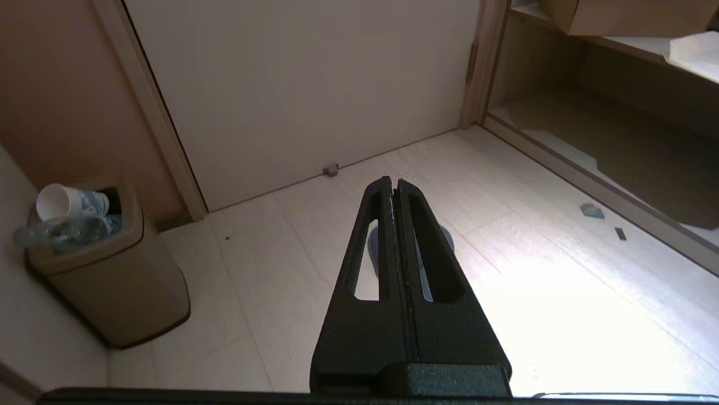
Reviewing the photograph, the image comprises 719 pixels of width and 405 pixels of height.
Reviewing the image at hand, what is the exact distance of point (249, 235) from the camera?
1004mm

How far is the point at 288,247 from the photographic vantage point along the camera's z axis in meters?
0.969

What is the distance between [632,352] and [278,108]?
1.005 m

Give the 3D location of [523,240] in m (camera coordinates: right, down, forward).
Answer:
(0.441, 0.094, 0.989)

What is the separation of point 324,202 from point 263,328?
0.421 metres

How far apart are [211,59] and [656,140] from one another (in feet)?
4.482

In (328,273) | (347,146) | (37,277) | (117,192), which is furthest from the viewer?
(347,146)

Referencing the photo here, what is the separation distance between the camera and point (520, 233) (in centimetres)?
100.6

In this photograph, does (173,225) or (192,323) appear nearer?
(192,323)

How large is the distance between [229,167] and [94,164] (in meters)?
0.310

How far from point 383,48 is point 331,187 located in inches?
17.10

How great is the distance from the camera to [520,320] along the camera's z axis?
2.658 feet

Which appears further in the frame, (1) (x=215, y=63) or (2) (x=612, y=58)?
(2) (x=612, y=58)

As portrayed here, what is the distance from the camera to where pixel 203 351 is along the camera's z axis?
765mm

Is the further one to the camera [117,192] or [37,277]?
[117,192]

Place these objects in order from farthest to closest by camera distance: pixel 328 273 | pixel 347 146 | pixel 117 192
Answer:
pixel 347 146 > pixel 328 273 > pixel 117 192

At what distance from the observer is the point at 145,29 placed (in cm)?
73.7

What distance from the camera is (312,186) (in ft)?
3.787

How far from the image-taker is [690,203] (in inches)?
38.40

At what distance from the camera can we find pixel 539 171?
1210 millimetres

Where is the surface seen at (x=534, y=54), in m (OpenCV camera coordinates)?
(0.624, -0.548, 1.311)

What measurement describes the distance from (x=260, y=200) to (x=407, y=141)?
21.86 inches

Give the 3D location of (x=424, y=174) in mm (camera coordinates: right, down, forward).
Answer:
(204, -103, 1196)
